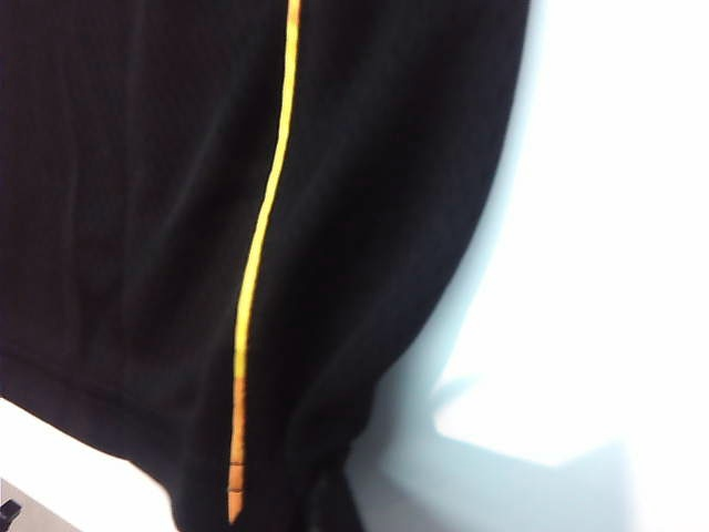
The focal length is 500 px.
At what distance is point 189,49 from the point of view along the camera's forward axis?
4.70 inches

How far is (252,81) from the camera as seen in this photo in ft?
0.367

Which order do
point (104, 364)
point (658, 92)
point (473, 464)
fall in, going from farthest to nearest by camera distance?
point (104, 364) → point (473, 464) → point (658, 92)

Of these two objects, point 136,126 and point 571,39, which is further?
point 136,126

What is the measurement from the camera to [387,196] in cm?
10.2

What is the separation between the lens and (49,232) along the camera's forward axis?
15.8cm

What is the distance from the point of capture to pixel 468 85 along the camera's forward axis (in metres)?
0.093

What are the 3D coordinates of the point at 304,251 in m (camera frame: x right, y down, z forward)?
(-0.012, -0.003, 0.108)

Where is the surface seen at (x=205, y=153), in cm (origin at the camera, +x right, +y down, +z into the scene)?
(-3.7, -2.6, 12.0)

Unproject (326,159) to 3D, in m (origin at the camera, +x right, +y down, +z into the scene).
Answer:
(-0.007, -0.022, 0.103)

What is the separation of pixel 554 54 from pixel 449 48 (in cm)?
1.8

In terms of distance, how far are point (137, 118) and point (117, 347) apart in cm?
6.7

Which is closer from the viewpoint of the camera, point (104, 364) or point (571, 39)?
point (571, 39)

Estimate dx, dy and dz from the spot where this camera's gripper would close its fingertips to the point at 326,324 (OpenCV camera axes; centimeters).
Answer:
(0.1, -2.4, 1.7)

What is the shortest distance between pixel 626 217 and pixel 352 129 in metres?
0.052

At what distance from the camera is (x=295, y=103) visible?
0.107 m

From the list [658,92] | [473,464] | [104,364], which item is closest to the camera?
[658,92]

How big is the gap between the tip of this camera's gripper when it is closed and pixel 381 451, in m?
0.028

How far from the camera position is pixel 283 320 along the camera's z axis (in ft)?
0.370

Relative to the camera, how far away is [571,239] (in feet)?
0.298

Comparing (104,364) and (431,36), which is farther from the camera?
(104,364)

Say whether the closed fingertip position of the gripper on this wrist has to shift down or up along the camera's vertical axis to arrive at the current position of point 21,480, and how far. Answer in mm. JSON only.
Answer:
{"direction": "down", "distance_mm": 51}

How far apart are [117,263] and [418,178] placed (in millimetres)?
95

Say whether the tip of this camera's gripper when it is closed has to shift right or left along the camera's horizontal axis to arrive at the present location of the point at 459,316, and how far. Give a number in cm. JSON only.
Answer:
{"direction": "right", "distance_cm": 2.9}

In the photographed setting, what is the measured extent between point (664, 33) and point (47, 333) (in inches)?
7.26

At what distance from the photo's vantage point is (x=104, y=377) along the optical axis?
155mm

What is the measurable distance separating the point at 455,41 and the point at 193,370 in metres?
0.102
